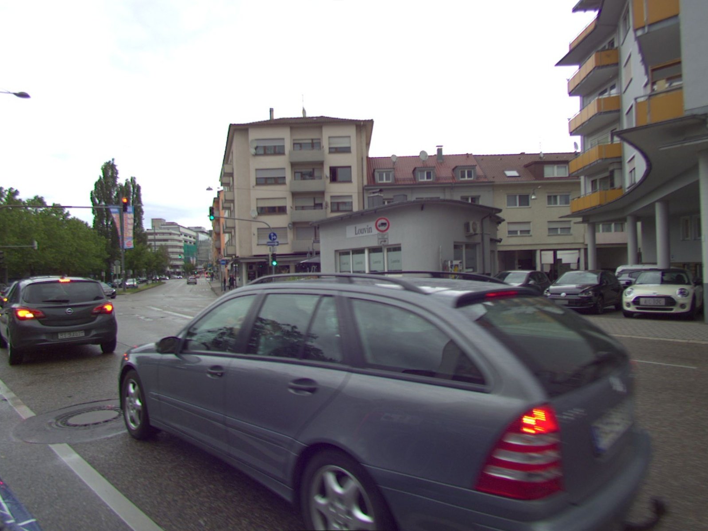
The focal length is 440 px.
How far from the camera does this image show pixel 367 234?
20914 millimetres

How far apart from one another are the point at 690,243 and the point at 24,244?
71166 millimetres

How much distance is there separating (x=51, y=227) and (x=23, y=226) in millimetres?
8981

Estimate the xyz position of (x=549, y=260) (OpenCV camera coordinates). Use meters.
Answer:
(27.20, -0.67, 62.25)

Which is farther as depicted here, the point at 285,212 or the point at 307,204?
the point at 285,212

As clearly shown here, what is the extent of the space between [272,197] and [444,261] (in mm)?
28098

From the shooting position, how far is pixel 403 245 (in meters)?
18.8

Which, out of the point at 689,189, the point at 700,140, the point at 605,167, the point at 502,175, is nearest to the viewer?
the point at 700,140

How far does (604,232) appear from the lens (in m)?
45.0

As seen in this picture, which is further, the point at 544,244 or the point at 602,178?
the point at 544,244

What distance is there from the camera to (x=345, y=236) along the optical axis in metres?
22.4

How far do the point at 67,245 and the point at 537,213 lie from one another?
68.6 meters

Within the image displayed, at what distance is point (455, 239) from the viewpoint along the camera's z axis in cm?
1910

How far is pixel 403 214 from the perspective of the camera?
1875 cm

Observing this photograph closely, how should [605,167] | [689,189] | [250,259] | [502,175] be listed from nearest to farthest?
1. [689,189]
2. [605,167]
3. [250,259]
4. [502,175]

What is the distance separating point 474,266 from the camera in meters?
21.1

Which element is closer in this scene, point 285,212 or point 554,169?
point 554,169

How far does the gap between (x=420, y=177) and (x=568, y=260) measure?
25.4 metres

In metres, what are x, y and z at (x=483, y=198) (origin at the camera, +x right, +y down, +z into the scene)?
(12.74, -6.42, 43.72)

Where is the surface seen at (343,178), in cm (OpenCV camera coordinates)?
(-122, -948, 4945)

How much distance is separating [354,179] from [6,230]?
4185cm

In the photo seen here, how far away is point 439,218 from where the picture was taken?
1839 cm

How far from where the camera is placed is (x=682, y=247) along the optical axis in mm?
27354
